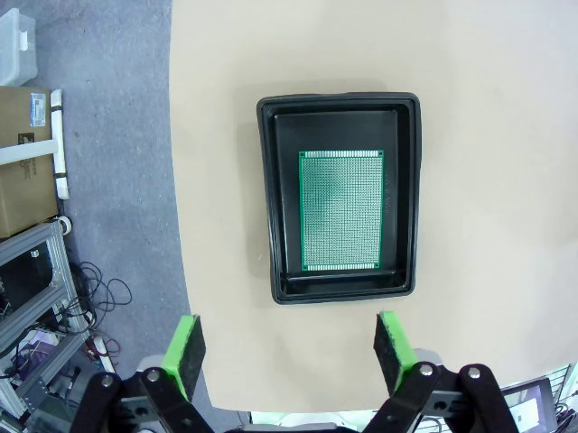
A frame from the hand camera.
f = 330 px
1. Give the depth of the green perforated circuit board at pixel column 340, row 180 relative to the camera. (Unit: centimetres) Return JSON.
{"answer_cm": 30.1}
2. Quick check: width of the green perforated circuit board at pixel column 340, row 180, in centimetres? Return JSON.
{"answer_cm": 7.9}
3. Would you mind estimating how wide the shallow black plastic tray at pixel column 298, row 124 is, in centimetres? Return JSON.
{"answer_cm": 13.4}
4. Can you estimate how long the green perforated circuit board at pixel column 340, row 180 is, in centimetres? Return JSON.
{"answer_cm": 11.8}
5. Tell me the distance from the viewpoint to the shallow black plastic tray at pixel column 298, row 124. (Unit: centimetres) Return JSON.
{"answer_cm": 28.7}
